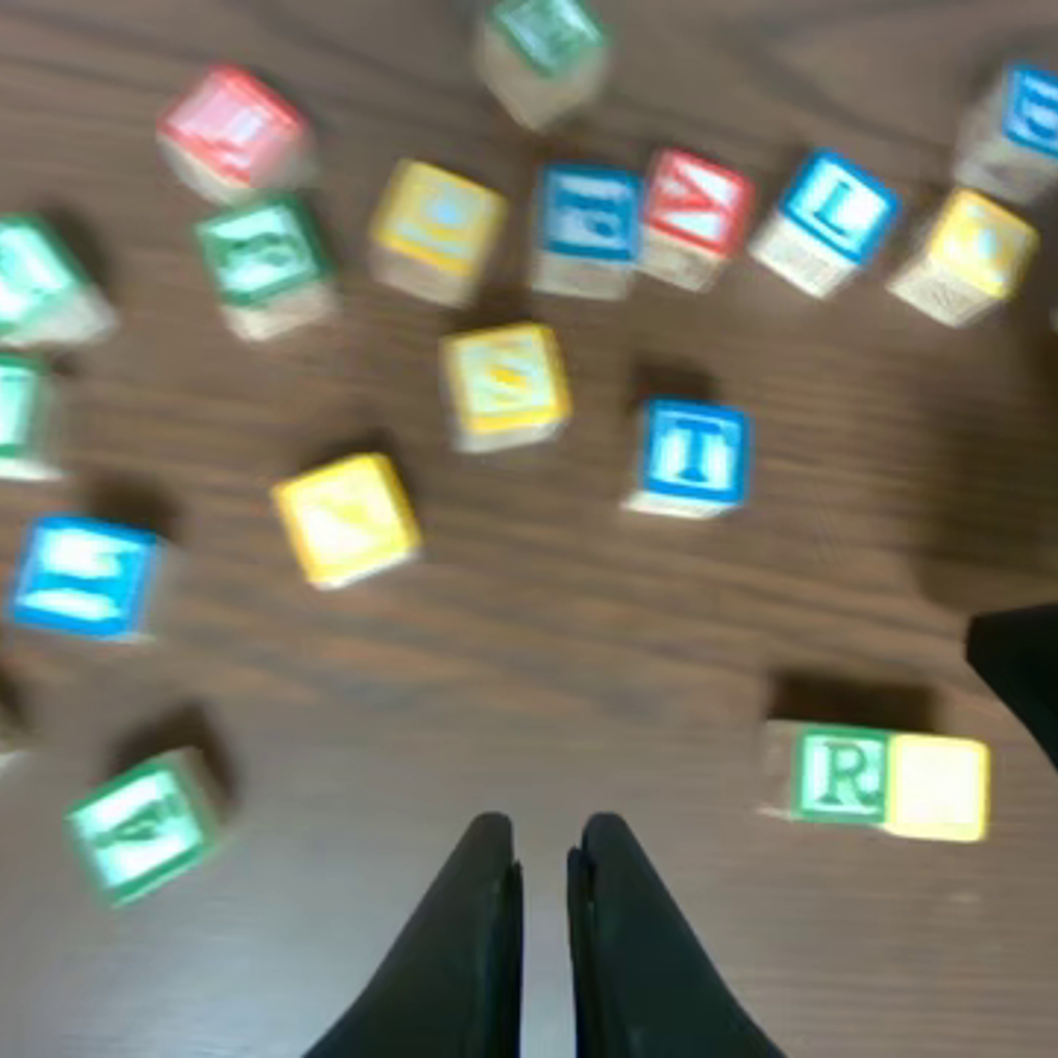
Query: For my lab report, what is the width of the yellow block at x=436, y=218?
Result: 1.4 inches
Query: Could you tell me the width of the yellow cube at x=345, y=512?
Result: 1.4 inches
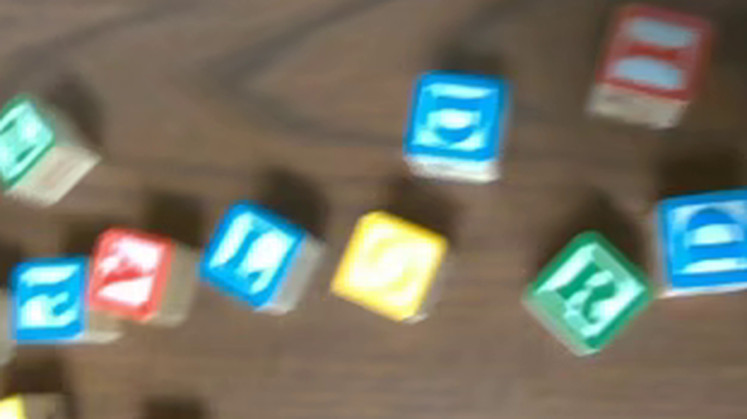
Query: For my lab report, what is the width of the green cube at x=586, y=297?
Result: 1.3 inches
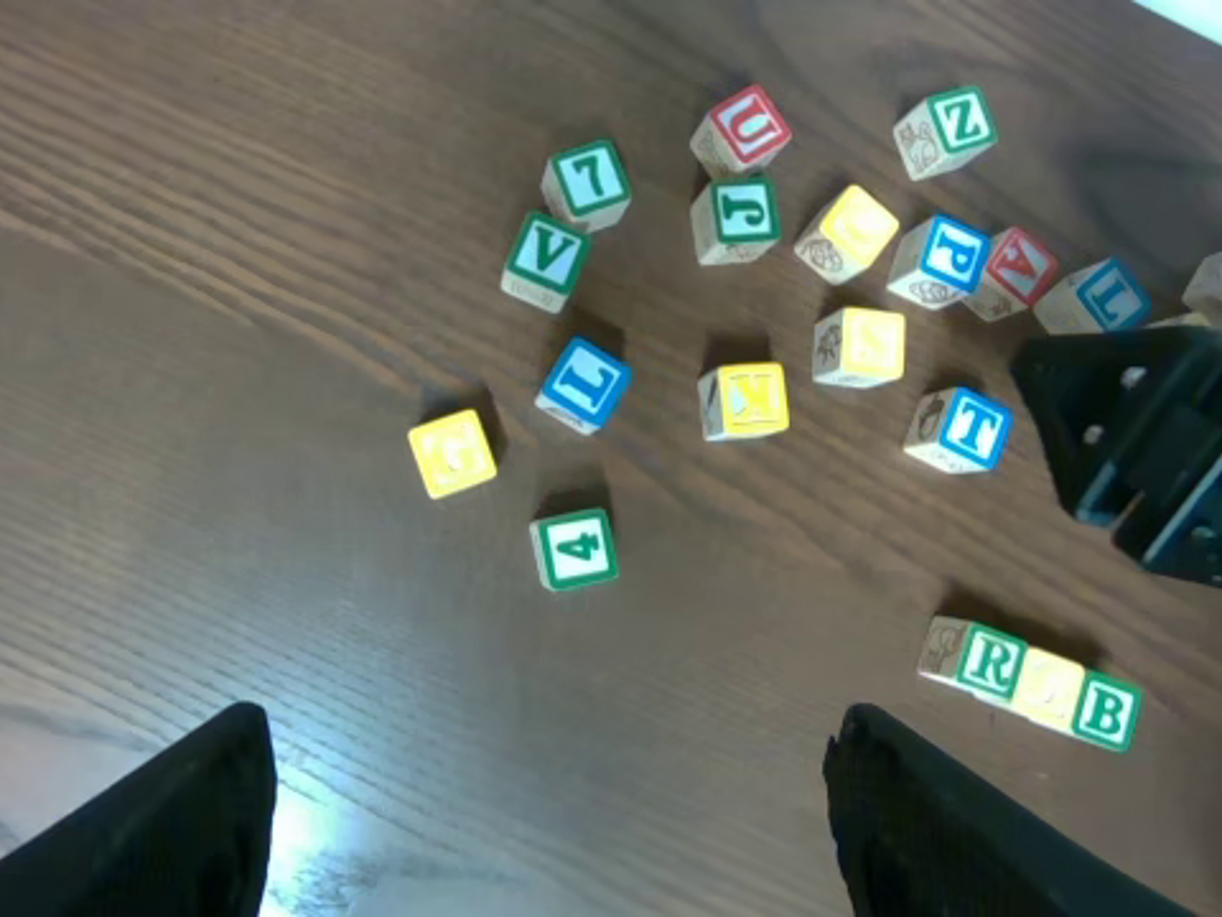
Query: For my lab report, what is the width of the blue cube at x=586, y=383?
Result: 1.2 inches
